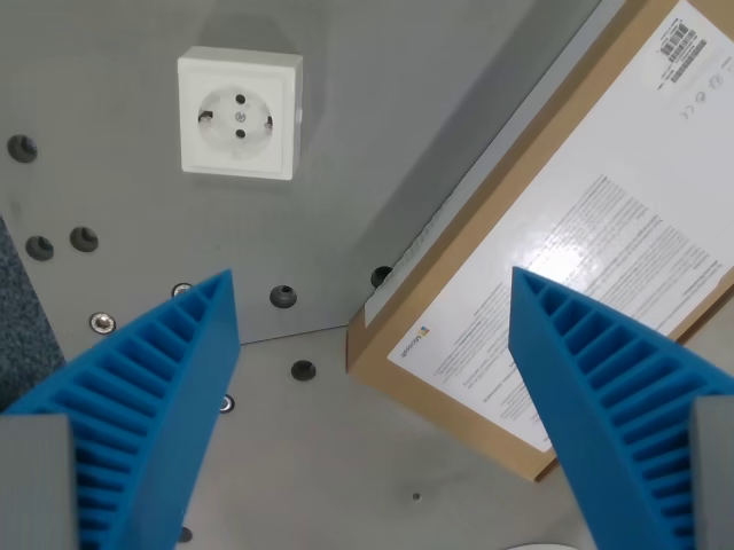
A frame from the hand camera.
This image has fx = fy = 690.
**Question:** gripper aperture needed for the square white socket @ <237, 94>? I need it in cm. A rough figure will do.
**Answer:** I'd put it at 6 centimeters.

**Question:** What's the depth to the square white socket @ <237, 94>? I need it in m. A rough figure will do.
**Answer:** About 0.38 meters from the camera.

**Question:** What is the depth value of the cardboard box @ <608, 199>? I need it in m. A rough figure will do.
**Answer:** The cardboard box @ <608, 199> sits about 0.38 meters away.

